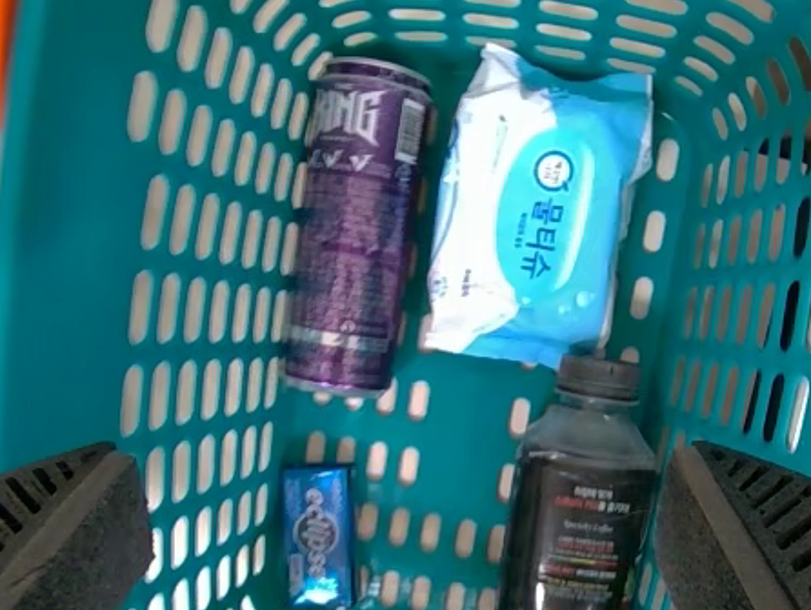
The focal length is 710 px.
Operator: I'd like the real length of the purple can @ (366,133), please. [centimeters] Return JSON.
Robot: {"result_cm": 15.1}
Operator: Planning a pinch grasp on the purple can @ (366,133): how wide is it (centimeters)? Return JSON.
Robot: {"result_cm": 5.1}
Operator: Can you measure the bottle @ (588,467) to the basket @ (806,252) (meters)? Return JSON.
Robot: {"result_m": 0.127}
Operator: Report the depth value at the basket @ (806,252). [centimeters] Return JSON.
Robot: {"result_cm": 24.7}
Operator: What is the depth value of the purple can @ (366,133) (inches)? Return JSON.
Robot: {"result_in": 12.5}
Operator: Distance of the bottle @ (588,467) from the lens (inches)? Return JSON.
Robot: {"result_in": 12.7}
